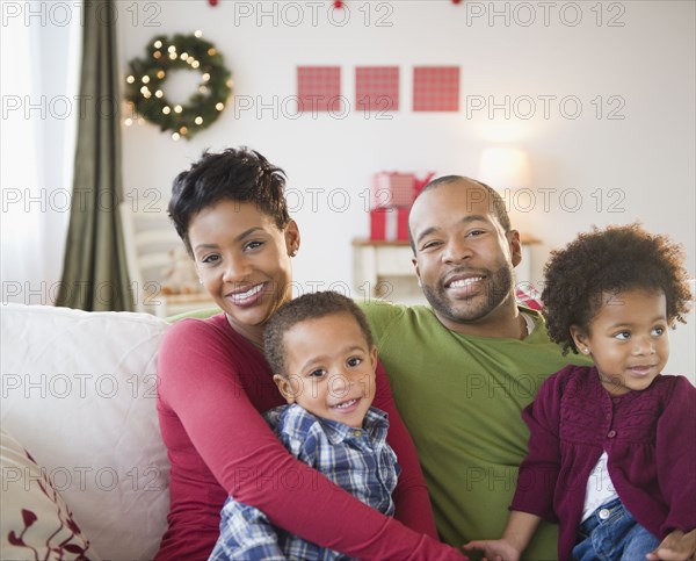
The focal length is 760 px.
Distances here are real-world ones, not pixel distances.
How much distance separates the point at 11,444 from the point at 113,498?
22cm

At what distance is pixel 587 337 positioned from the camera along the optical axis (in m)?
1.42

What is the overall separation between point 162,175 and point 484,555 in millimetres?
4193

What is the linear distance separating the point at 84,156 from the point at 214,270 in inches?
134

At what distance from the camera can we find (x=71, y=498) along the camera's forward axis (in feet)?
4.62

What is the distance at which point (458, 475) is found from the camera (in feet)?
4.96

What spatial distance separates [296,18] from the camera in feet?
16.7

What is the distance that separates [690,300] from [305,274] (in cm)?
395

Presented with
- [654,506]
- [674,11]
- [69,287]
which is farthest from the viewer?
[674,11]

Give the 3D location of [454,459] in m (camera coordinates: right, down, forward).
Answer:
(0.21, 0.36, 1.52)

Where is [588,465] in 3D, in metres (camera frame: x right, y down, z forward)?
(0.44, 0.33, 1.38)

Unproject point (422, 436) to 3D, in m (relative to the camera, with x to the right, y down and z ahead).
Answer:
(0.15, 0.31, 1.54)

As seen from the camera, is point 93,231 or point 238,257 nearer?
point 238,257

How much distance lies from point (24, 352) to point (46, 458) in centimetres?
22

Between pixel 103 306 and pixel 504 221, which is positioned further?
pixel 103 306

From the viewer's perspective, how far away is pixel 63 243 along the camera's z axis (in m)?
4.36

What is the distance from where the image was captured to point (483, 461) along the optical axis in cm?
151

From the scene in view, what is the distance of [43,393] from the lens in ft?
4.73

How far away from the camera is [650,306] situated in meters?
1.35

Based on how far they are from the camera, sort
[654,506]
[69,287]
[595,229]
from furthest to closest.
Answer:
1. [69,287]
2. [595,229]
3. [654,506]

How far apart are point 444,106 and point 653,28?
59.1 inches

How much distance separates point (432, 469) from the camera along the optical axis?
1.52 metres

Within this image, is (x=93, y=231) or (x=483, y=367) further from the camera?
(x=93, y=231)
